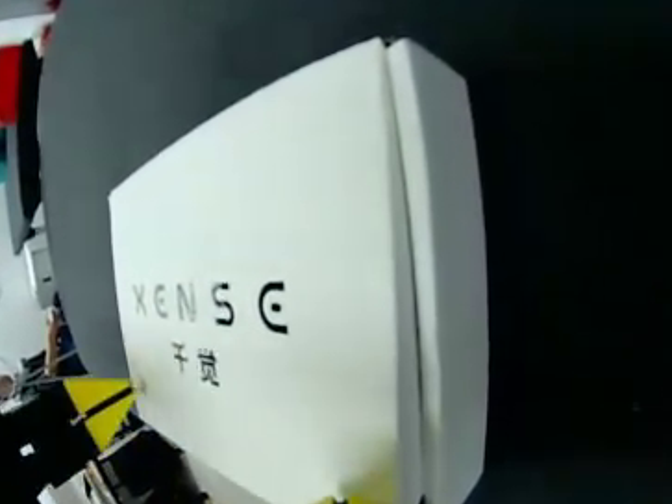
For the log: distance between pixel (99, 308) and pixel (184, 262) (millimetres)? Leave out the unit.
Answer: 358
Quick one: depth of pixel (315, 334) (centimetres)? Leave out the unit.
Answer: 9.9
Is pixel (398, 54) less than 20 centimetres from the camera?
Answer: Yep
